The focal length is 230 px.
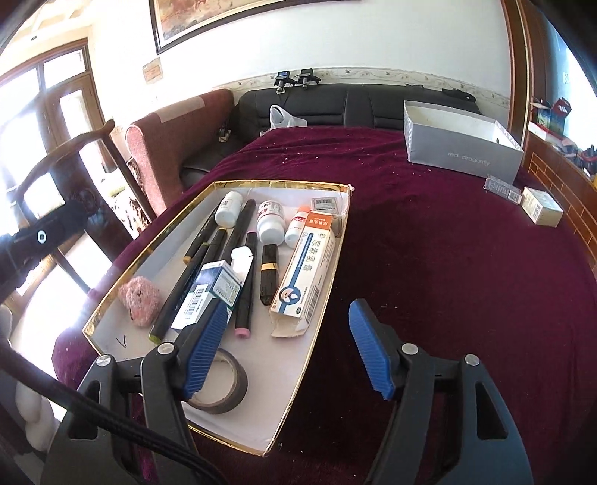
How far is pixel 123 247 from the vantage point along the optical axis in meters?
0.595

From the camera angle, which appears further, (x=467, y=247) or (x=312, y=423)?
(x=467, y=247)

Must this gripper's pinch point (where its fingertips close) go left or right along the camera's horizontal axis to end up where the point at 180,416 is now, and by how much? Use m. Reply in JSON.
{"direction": "left", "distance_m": 0.031}

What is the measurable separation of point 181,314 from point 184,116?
146.7 centimetres

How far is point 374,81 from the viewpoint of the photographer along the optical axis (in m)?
1.245

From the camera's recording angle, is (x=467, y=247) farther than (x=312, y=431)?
Yes

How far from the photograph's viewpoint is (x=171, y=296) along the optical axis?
0.228 m

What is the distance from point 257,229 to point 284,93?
147.0 cm

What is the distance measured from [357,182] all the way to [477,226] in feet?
0.732

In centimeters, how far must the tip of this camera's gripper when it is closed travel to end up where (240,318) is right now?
9.0

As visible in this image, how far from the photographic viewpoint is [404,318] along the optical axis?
191 millimetres

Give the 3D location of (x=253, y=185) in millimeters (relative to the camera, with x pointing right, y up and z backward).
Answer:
(-51, 93, -349)

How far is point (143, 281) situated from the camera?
0.223 m

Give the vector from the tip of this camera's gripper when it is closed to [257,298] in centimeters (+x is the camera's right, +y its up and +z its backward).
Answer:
(-3.1, -1.8, -10.2)

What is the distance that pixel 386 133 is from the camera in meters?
0.577

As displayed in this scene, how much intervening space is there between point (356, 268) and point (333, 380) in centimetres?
12.8

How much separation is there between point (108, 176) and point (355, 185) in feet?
9.583

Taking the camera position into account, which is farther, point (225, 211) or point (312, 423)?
point (225, 211)

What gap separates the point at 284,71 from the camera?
138.4 cm

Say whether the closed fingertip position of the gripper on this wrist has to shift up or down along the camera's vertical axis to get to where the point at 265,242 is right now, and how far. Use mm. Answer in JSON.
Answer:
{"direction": "up", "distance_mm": 40}

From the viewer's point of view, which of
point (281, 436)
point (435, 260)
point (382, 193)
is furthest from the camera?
point (382, 193)

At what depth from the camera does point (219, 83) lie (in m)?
1.575

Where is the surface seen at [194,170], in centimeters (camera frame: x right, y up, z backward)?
(-56.6, 45.9, -128.3)

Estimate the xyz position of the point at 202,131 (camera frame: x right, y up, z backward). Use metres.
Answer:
(-0.586, 0.794, -1.381)

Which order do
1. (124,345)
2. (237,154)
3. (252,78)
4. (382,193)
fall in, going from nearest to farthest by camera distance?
(124,345), (382,193), (237,154), (252,78)

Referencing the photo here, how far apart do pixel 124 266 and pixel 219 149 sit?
1.301m

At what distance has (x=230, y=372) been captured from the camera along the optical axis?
172 mm
